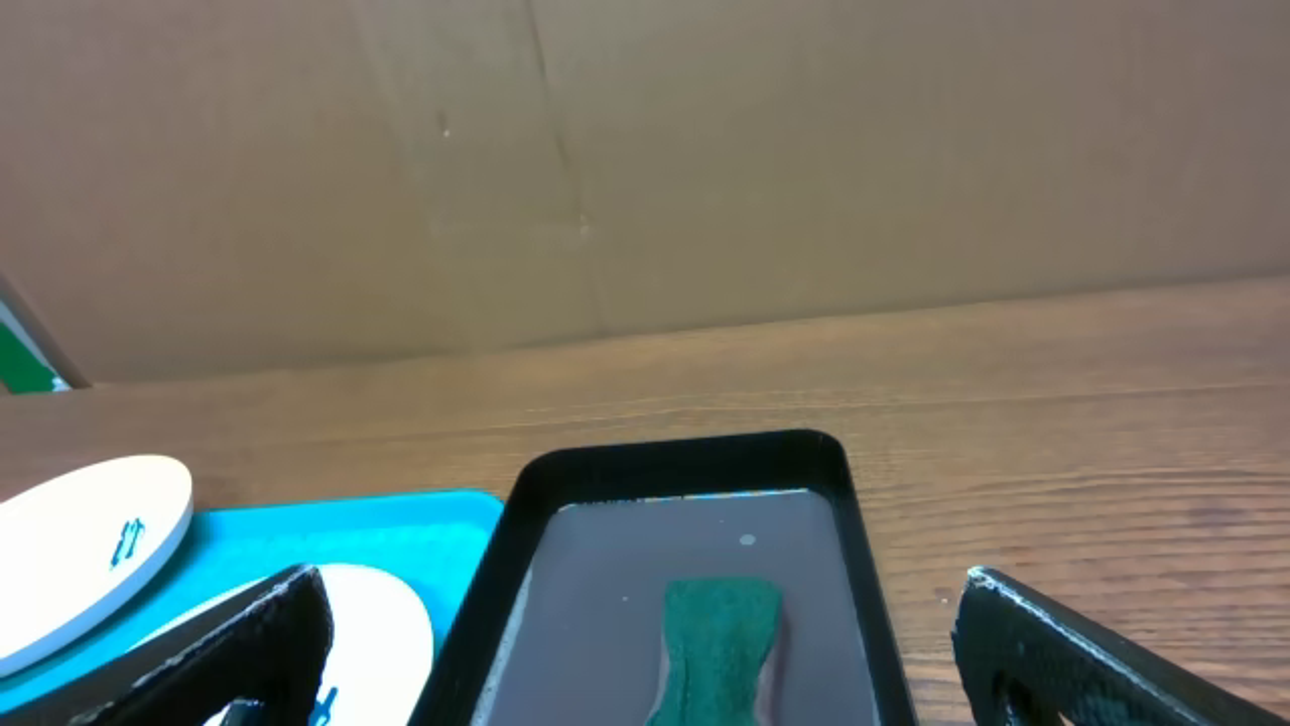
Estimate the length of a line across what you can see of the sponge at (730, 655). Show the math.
Real size ≈ 4.4 cm
Edges: (664, 646), (770, 661)
Size in the image = √((770 - 664)² + (661 - 646)²) = 107 px
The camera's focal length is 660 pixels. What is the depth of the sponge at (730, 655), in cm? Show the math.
Depth = focal length · real size / size in the image = 660 · 4.4 / 107 = 27.1 cm
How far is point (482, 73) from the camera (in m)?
0.557
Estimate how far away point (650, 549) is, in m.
0.368
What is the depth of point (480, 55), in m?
0.550
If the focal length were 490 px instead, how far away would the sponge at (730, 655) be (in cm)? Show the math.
Depth = focal length · real size / size in the image = 490 · 4.4 / 107 = 20.1 cm
